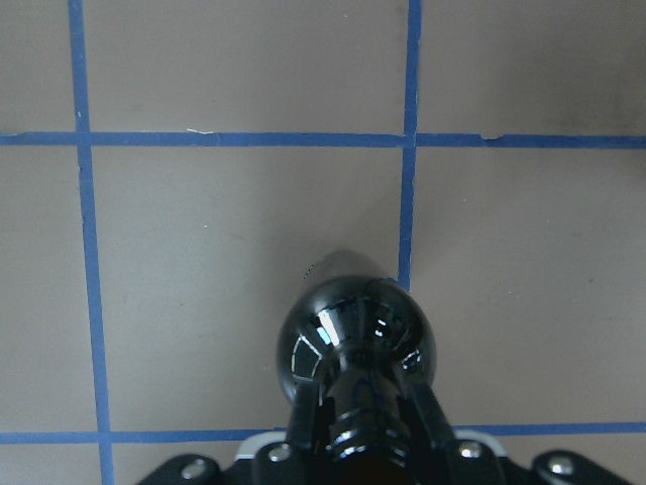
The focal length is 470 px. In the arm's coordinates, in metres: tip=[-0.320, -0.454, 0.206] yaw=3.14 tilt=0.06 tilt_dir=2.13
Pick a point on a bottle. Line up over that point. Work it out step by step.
Bottle: pixel (356, 327)
Going straight down, the gripper lands at: (333, 276)
Offset right in the picture ≈ 0.002 m
Offset up in the picture ≈ 0.017 m, after correcting for the viewing angle (in raw pixels, the point is below the landing spot)
Picture right, in the arm's axes = (cos(yaw), sin(yaw)) = (cos(3.14), sin(3.14)) = (-1.000, 0.002)
Picture up, in the arm's axes = (-sin(yaw), cos(yaw)) = (-0.002, -1.000)
Move = offset right · picture right + offset up · picture up = 0.002 · (-1.000, 0.002) + 0.017 · (-0.002, -1.000) = (-0.002, -0.017) m
Target = tip + move = (-0.320, -0.454) + (-0.002, -0.017) = (-0.322, -0.471) m
Distance to move = √((-0.002)² + (-0.017)²) = 0.017 m
Lined up before moving (within 0.02 m)? 0.017 < 0.02, so yes
